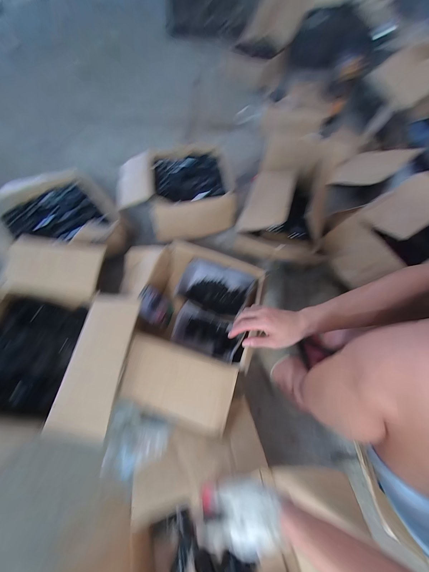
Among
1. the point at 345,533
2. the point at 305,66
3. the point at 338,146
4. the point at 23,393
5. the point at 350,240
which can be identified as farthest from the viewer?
the point at 305,66

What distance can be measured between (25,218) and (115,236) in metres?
0.331

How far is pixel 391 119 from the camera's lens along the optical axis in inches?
35.33

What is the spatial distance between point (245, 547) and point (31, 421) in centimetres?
48.4

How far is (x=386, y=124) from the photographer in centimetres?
92.5

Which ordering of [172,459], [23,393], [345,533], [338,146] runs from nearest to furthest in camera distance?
[345,533] < [172,459] < [23,393] < [338,146]

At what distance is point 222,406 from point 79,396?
0.995 feet

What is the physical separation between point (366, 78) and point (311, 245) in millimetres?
938

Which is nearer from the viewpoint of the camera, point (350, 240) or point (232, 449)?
point (232, 449)

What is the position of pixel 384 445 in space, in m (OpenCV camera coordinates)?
(0.199, 0.187, 0.238)

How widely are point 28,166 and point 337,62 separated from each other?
223.6 cm

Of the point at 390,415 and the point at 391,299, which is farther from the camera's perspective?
the point at 391,299

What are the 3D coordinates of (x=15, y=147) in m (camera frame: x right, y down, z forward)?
(-1.465, -1.021, 1.495)

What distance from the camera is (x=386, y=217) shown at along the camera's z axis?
0.586 meters

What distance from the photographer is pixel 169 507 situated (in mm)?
376

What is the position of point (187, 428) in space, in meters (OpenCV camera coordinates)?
(-0.058, 0.308, 0.437)

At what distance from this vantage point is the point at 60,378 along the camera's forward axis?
50.9cm

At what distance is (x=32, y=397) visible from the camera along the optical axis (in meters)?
0.471

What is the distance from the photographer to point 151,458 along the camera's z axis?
0.396 meters

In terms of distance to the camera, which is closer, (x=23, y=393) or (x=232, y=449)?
(x=232, y=449)

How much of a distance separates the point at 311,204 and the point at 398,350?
0.783 m

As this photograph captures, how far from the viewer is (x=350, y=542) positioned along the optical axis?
27.5cm

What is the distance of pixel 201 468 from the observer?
0.407 m
